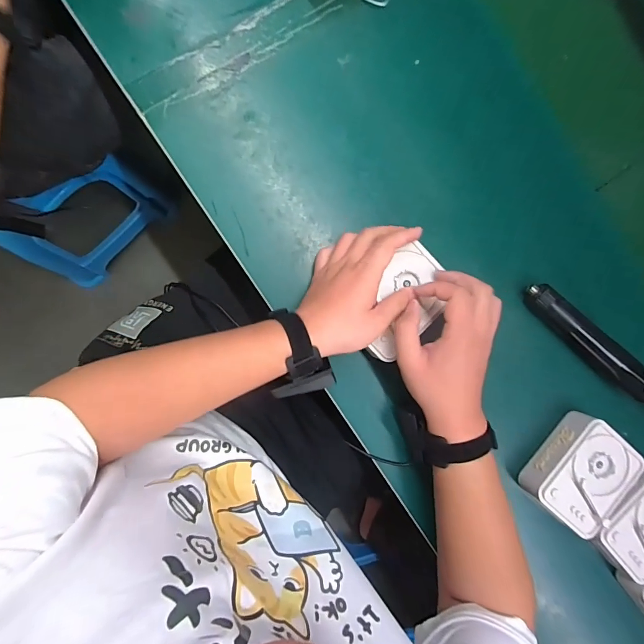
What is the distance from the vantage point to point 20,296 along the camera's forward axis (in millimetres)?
1184

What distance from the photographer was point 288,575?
0.35 metres

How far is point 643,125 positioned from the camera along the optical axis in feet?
1.76

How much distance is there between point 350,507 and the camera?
1.16 metres

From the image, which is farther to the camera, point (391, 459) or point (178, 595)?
point (391, 459)

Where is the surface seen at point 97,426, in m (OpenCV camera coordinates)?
(-0.212, 0.099, 0.365)

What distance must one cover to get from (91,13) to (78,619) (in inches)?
22.49

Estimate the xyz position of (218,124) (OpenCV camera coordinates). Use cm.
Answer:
(-12.1, -23.2, 45.0)

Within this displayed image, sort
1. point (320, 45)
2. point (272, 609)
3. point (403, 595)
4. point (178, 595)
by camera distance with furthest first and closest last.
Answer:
point (403, 595) → point (320, 45) → point (272, 609) → point (178, 595)

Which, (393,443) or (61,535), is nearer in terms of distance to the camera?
(61,535)

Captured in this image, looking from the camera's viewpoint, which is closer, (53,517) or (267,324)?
(53,517)

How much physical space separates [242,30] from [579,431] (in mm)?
628

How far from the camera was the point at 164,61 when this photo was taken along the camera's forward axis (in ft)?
1.45

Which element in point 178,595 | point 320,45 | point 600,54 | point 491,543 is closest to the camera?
point 178,595

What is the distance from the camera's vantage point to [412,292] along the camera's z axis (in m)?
0.42

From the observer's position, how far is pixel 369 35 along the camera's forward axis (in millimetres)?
465

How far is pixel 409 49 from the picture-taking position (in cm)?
47.1

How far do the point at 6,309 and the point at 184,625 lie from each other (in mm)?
1307

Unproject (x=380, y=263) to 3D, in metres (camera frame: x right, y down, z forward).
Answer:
(0.061, -0.061, 0.395)

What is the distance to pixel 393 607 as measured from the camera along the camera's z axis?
41.13 inches

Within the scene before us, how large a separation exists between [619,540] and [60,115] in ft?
3.03

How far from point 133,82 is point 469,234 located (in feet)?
1.45

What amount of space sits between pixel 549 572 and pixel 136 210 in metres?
1.20
